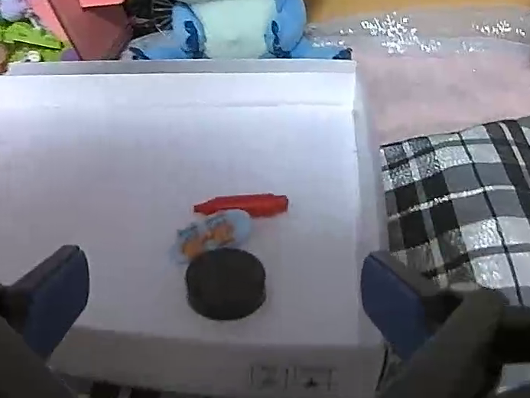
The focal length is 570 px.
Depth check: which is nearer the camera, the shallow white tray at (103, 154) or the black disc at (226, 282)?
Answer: the black disc
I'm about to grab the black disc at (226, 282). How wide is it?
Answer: ~3.2 cm
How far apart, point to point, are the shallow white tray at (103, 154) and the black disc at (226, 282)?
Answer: ~13.4 cm
